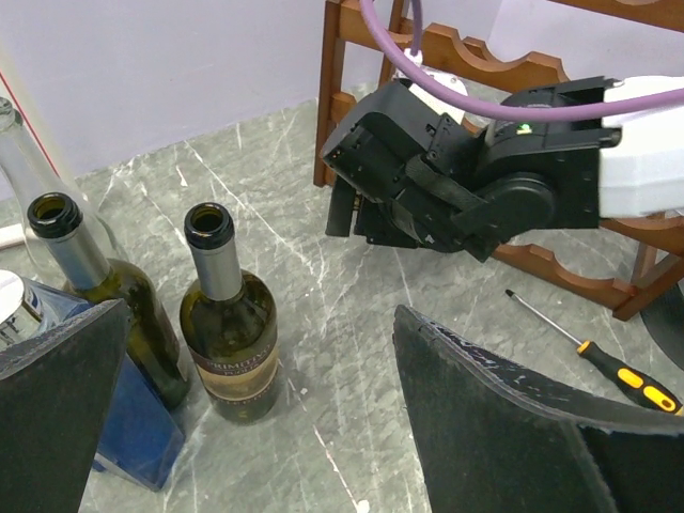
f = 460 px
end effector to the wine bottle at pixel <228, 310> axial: 10 centimeters.
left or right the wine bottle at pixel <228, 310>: Left.
